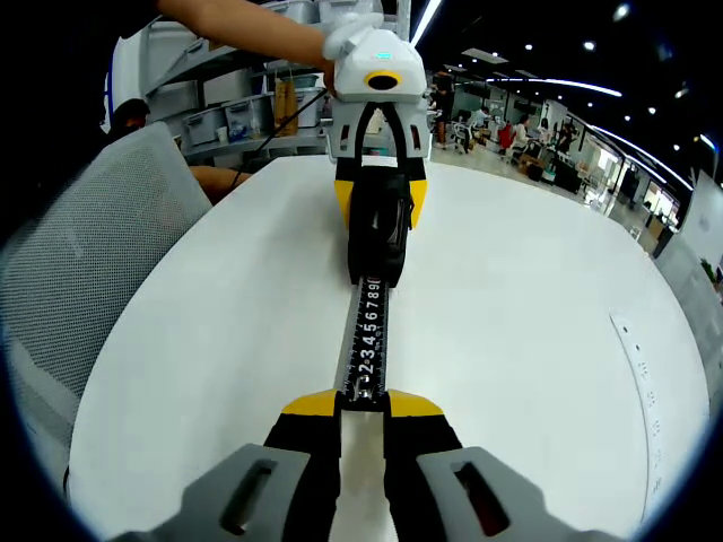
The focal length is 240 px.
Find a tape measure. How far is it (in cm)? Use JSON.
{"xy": [365, 375], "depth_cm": 12.8}
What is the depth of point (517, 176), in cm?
302.7
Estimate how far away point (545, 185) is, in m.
2.998
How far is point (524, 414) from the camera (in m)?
0.119
